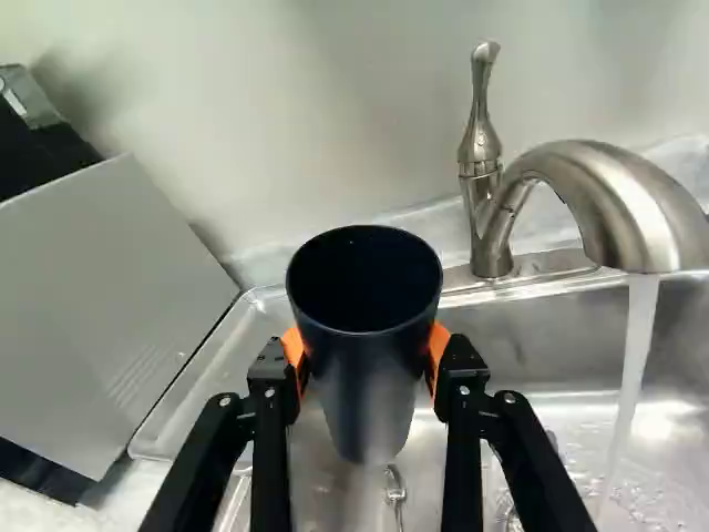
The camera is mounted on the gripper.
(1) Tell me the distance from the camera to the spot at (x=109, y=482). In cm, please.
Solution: 34.1 cm
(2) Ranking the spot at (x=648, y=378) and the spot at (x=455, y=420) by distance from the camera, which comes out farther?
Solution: the spot at (x=648, y=378)
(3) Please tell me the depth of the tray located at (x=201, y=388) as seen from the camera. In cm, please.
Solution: 42.0 cm
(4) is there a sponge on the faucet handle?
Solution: No, there isn't.
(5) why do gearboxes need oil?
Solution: Oil cuts friction and wear between the gear teeth and helps carry heat away.
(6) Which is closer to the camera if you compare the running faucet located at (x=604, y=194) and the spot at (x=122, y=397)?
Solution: the running faucet located at (x=604, y=194)
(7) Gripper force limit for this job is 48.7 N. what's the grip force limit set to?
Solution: The gripper force limit is 48.7 N.
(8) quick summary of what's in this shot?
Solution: A two-fingered gripper holds a dark tumbler over a metal sink while water runs from a brushed-metal faucet on the right.
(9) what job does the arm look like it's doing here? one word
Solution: Rinsing
